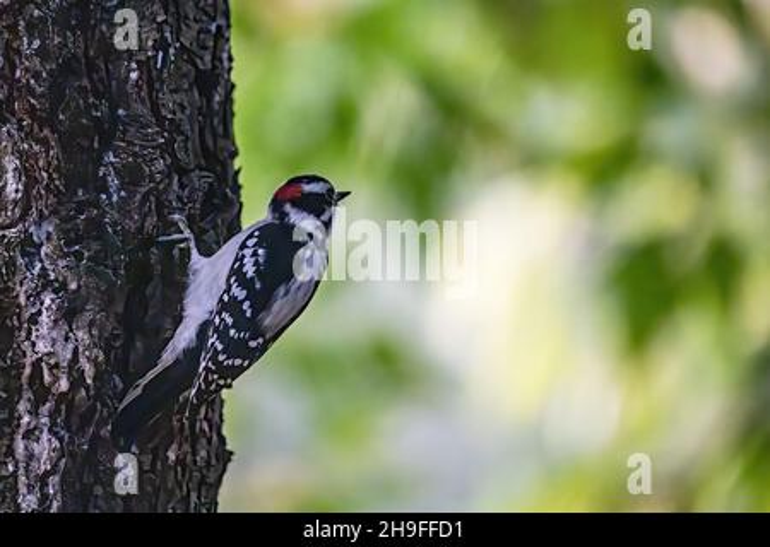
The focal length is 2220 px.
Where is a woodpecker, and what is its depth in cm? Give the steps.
Pixel: (238, 305)
Edge pixels: (122, 448), (331, 185)
Size in the image = √((331 - 122)² + (448 - 185)²) = 336 px
Physical size ≈ 13.8 cm
Depth = focal length × physical size / size in the image = 2220 × 13.8 / 336 = 91.2 cm
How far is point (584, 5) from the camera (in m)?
1.328
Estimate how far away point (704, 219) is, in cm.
136.1
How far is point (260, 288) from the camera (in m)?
0.915
